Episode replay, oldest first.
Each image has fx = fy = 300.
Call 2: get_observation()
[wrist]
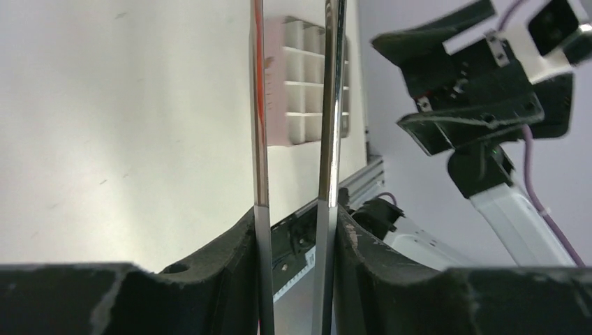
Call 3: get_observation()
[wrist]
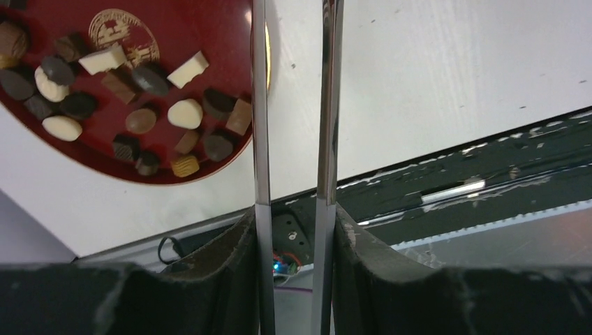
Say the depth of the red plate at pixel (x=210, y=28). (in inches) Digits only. 11.0
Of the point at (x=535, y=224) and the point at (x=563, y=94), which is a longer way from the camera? point at (x=535, y=224)
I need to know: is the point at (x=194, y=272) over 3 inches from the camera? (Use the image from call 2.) No.
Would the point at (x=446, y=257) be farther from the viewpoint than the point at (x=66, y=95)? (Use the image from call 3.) Yes.
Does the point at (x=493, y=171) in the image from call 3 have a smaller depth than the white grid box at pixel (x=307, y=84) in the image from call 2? Yes.
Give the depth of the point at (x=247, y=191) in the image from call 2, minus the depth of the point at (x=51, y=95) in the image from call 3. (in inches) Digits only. 5.2
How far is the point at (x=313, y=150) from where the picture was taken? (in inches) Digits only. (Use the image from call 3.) 13.6
